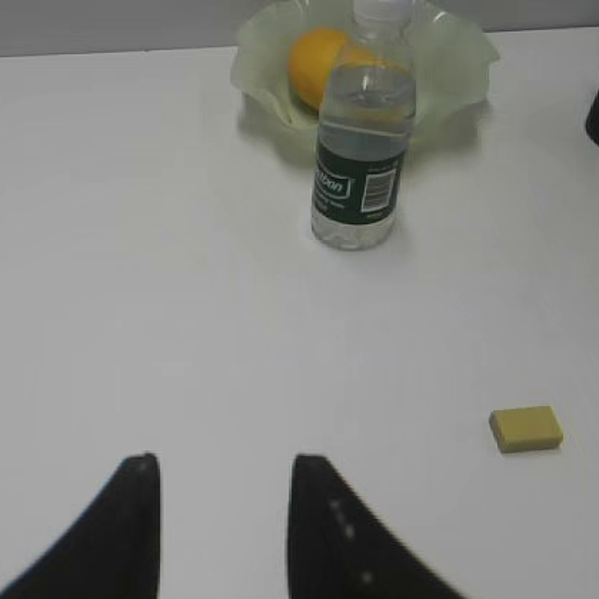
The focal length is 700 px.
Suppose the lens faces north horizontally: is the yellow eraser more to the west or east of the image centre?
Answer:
east
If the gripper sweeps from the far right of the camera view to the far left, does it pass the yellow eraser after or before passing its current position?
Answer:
before
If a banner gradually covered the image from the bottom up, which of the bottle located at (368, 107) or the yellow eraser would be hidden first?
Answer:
the yellow eraser
